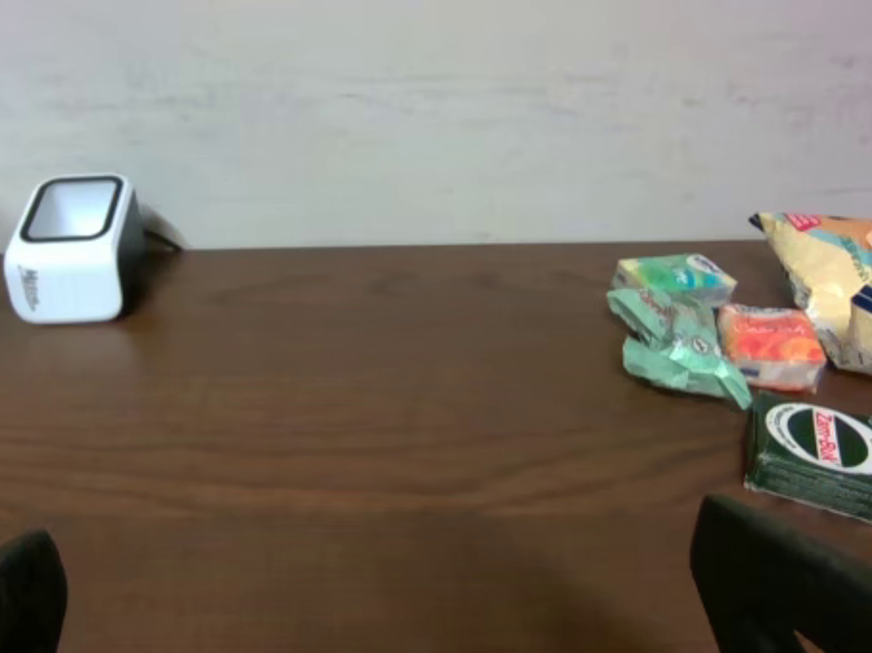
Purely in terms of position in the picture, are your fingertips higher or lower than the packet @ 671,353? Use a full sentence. The fingertips are lower in the picture.
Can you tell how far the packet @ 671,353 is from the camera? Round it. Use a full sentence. From the viewpoint of this photo, the packet @ 671,353 is 38 centimetres away.
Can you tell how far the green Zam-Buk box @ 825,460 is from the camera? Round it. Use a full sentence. From the viewpoint of this photo, the green Zam-Buk box is 31 centimetres away.
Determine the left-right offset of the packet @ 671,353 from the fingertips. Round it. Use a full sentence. To line the gripper up with the packet @ 671,353, it needs to move 19 centimetres to the right.
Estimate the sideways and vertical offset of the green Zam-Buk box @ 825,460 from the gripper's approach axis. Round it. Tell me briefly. It's 23 centimetres to the right and 11 centimetres down.
